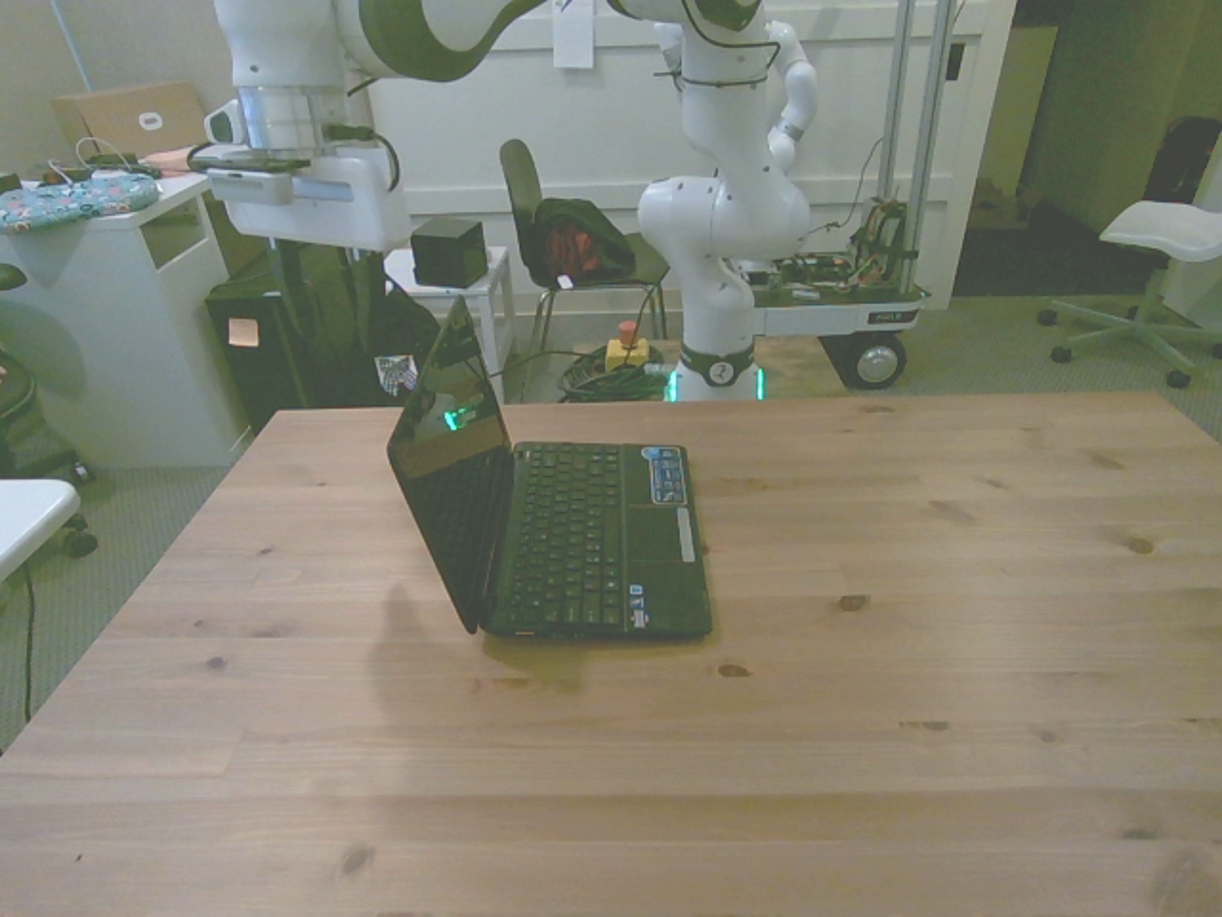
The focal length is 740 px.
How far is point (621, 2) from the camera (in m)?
0.884
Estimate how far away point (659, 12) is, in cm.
85.2
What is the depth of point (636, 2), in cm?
86.2
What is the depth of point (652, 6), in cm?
85.0
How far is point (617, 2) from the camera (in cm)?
88.5
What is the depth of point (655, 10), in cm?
85.3
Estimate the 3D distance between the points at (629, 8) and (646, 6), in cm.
3.7
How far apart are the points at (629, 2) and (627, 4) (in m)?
0.006
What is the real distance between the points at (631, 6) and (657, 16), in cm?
3.9
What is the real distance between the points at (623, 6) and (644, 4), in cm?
4.3
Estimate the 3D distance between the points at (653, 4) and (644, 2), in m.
0.015
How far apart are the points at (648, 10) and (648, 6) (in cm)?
0.8
